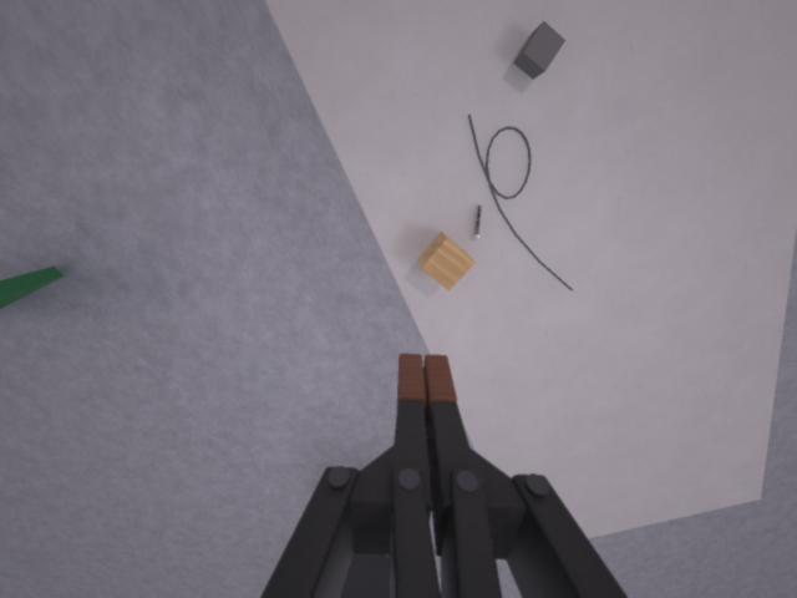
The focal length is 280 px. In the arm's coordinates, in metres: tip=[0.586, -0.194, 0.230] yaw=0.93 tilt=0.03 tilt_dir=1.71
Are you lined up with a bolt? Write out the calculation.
Bolt: pixel (477, 223)
Going straight down, the gripper lands at: (403, 229)
Error right in the picture ≈ 0.100 m
Error up in the picture ≈ 0.013 m
Picture right, in the arm's axes = (cos(yaw), sin(yaw)) = (cos(0.93), sin(0.93)) = (0.598, 0.802)
Picture up, in the arm's axes = (-sin(yaw), cos(yaw)) = (-0.802, 0.598)
Move = error right · picture right + error up · picture up = 0.100 · (0.598, 0.802) + 0.013 · (-0.802, 0.598) = (0.049, 0.088) m
Target = tip + move = (0.586, -0.194) + (0.049, 0.088) = (0.635, -0.106) m
Distance to move = √(0.049² + 0.088²) = 0.101 m
Lined up (within 0.02 m)? 0.101 ≥ 0.02, so no
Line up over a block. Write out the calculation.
Block: pixel (445, 261)
Going straight down, the gripper lands at: (403, 229)
Error right in the picture ≈ 0.054 m
Error up in the picture ≈ -0.029 m
Picture right, in the arm's axes = (cos(yaw), sin(yaw)) = (cos(0.93), sin(0.93)) = (0.598, 0.802)
Picture up, in the arm's axes = (-sin(yaw), cos(yaw)) = (-0.802, 0.598)
Move = error right · picture right + error up · picture up = 0.054 · (0.598, 0.802) + (-0.029) · (-0.802, 0.598) = (0.056, 0.026) m
Target = tip + move = (0.586, -0.194) + (0.056, 0.026) = (0.642, -0.168) m
Distance to move = √(0.056² + 0.026²) = 0.062 m
Lined up before moving (within 0.02 m)? 0.062 ≥ 0.02, so no
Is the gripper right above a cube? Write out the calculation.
Cube: pixel (539, 50)
Going straight down, the gripper lands at: (403, 229)
Error right in the picture ≈ 0.133 m
Error up in the picture ≈ 0.194 m
Picture right, in the arm's axes = (cos(yaw), sin(yaw)) = (cos(0.93), sin(0.93)) = (0.598, 0.802)
Picture up, in the arm's axes = (-sin(yaw), cos(yaw)) = (-0.802, 0.598)
Move = error right · picture right + error up · picture up = 0.133 · (0.598, 0.802) + 0.194 · (-0.802, 0.598) = (-0.076, 0.223) m
Target = tip + move = (0.586, -0.194) + (-0.076, 0.223) = (0.510, 0.029) m
Distance to move = √((-0.076)² + 0.223²) = 0.236 m
Lined up (within 0.02 m)? 0.236 ≥ 0.02, so no
